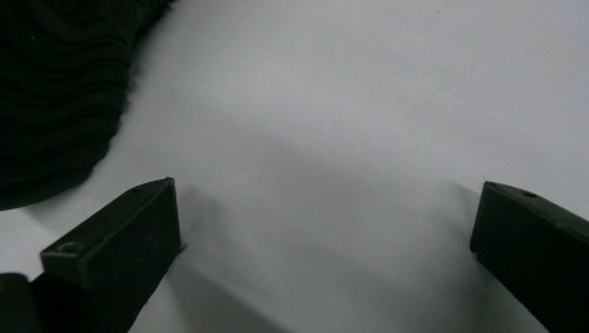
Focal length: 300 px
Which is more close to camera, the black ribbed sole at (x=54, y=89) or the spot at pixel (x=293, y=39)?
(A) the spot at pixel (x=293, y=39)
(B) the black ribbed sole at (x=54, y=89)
(B)

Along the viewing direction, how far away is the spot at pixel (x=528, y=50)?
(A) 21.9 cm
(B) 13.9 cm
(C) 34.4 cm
(B)

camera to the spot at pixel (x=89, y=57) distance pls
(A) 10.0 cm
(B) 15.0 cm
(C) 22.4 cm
(A)

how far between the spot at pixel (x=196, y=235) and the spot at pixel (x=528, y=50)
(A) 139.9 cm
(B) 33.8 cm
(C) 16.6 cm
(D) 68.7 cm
(C)

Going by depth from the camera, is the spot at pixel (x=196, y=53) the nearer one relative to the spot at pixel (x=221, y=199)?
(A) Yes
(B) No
(B)

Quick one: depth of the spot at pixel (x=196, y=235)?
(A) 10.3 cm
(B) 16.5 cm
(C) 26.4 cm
(A)

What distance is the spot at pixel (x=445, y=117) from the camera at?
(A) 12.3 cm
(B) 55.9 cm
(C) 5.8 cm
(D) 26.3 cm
(A)

